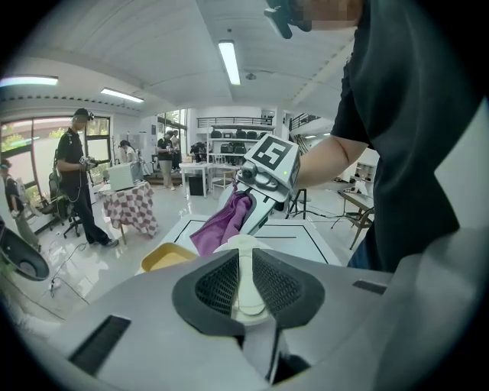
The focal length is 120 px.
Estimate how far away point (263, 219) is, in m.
0.181
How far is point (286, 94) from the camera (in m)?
2.755
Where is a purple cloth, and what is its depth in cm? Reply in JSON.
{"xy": [225, 224], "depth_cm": 16.8}
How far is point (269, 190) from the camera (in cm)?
19.6
